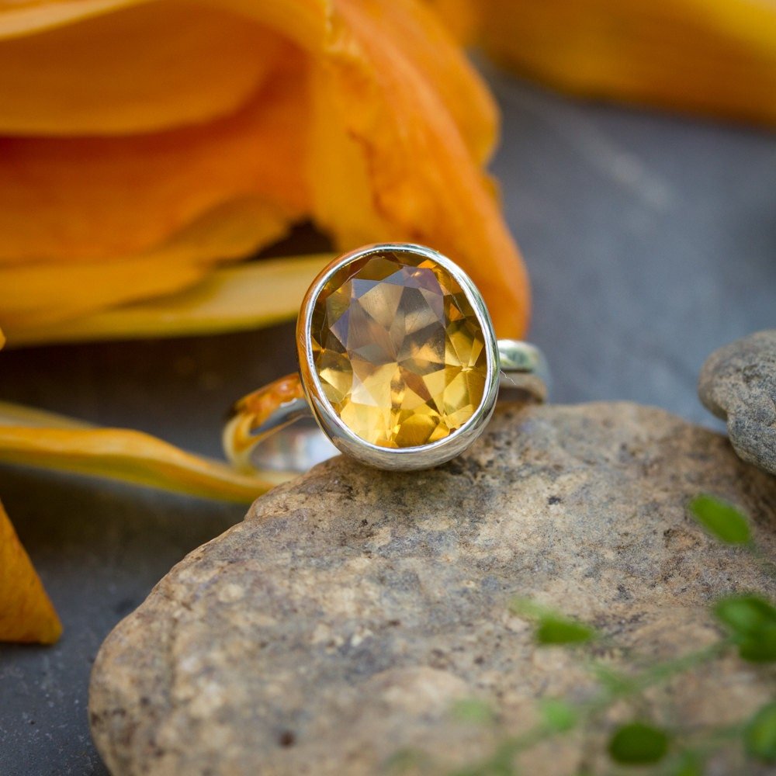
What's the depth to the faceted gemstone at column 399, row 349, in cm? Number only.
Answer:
8.6
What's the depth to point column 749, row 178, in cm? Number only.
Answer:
13.3
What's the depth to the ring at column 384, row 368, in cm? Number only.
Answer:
8.6
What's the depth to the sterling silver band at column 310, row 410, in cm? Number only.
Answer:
9.2
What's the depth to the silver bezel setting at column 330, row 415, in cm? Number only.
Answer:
8.4
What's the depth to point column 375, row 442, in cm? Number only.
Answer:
8.5
